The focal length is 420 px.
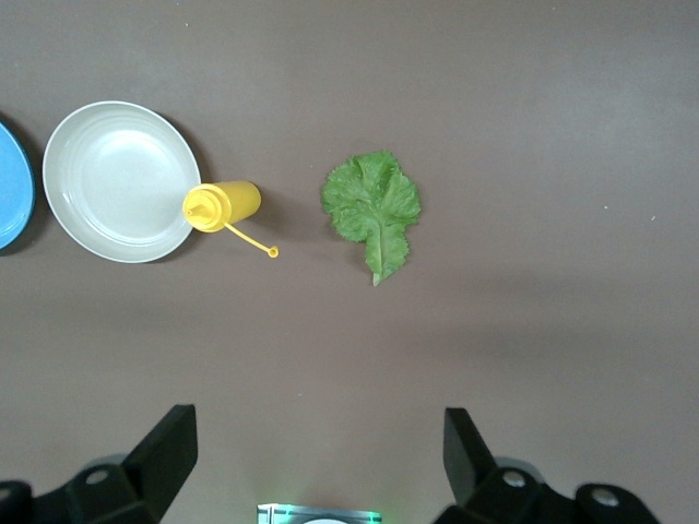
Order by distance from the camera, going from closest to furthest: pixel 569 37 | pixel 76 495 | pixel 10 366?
pixel 76 495 < pixel 569 37 < pixel 10 366

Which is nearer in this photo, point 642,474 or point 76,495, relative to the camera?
point 76,495

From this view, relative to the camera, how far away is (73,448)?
64.2 cm

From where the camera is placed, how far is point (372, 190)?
20.60 inches

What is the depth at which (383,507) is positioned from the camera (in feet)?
2.16

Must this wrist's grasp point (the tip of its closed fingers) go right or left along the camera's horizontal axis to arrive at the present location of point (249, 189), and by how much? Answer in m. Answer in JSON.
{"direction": "left", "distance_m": 0.112}

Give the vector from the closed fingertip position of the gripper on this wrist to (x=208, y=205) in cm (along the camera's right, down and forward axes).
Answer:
(-12.5, -11.4, 23.3)

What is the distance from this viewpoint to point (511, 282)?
567 mm

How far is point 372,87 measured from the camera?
1.687 ft

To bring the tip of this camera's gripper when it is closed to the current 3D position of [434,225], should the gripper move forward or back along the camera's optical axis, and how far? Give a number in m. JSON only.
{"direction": "forward", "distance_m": 0.389}

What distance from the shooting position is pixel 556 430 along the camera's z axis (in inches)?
24.36

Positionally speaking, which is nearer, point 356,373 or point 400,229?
point 400,229

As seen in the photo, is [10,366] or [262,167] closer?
[262,167]

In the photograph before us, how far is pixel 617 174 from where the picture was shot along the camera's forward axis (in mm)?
531

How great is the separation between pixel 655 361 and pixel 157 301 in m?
0.70

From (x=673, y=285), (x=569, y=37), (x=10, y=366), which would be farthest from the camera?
(x=10, y=366)

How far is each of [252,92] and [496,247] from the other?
0.37 m

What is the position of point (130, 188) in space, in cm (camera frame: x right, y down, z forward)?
(-28.8, -9.8, 54.5)

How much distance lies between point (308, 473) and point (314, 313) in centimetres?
26.0

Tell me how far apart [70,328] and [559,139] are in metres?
0.71

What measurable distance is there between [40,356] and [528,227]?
2.322 ft

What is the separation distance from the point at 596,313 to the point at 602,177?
0.604 feet

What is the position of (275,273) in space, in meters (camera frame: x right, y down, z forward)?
(-0.103, 0.013, 0.572)

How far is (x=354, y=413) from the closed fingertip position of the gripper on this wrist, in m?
0.48

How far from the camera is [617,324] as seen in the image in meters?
0.58

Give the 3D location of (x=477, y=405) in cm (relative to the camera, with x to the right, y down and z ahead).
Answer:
(18.2, 20.6, 61.2)

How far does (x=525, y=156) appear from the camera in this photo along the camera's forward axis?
529 mm
